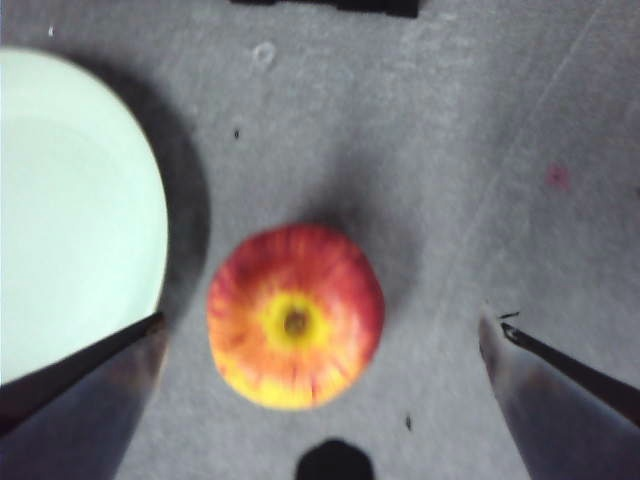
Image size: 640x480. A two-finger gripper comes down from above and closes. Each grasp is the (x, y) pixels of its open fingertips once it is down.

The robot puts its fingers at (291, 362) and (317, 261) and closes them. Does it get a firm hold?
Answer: No

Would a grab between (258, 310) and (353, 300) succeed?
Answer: No

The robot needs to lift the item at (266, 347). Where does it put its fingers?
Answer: [[280, 210], [333, 419]]

